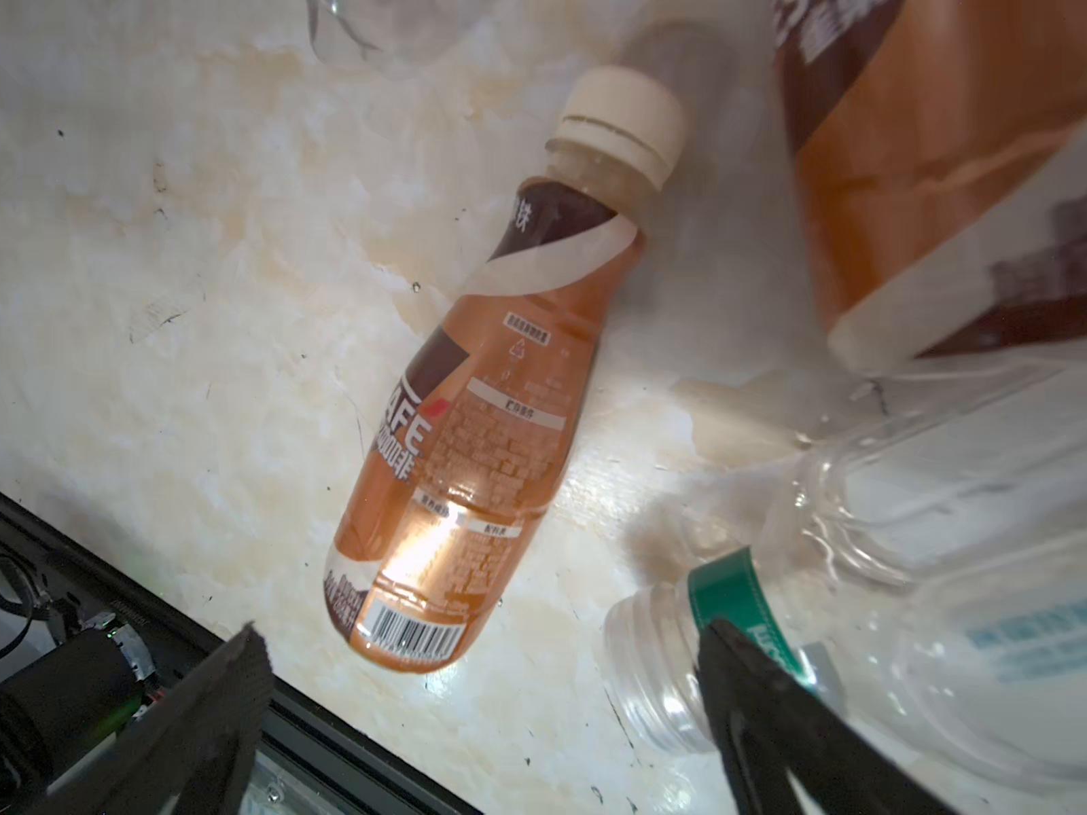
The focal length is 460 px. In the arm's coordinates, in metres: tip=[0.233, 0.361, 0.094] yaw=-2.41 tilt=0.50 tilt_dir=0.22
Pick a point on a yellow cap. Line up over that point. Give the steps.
Yellow cap: at (625, 117)
Where the gripper would land: (574, 484)
Gap right in the image ≈ 0.016 m
Gap up in the image ≈ 0.104 m
Image right, in the arm's axes = (cos(yaw), sin(yaw)) = (cos(-2.41), sin(-2.41)) = (-0.744, -0.668)
Image up, in the arm's axes = (-sin(yaw), cos(yaw)) = (0.668, -0.744)
Move = gap right · image right + gap up · image up = 0.016 · (-0.744, -0.668) + 0.104 · (0.668, -0.744) = (0.058, -0.088) m
New position = tip + move = (0.233, 0.361) + (0.058, -0.088) = (0.291, 0.273) m
Length of the move = √(0.058² + (-0.088)²) = 0.105 m
Lined up before the move (within 0.02 m)? 0.105 ≥ 0.02, so no
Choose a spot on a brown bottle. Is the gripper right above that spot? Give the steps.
Brown bottle: at (462, 473)
Where the gripper would land: (574, 484)
Gap right in the image ≈ -0.017 m
Gap up in the image ≈ 0.023 m
Image right, in the arm's axes = (cos(yaw), sin(yaw)) = (cos(-2.41), sin(-2.41)) = (-0.744, -0.668)
Image up, in the arm's axes = (-sin(yaw), cos(yaw)) = (0.668, -0.744)
Move = gap right · image right + gap up · image up = -0.017 · (-0.744, -0.668) + 0.023 · (0.668, -0.744) = (0.028, -0.006) m
New position = tip + move = (0.233, 0.361) + (0.028, -0.006) = (0.261, 0.355) m
Length of the move = √(0.028² + (-0.006)²) = 0.029 m
Lined up (within 0.02 m)? 0.029 ≥ 0.02, so no
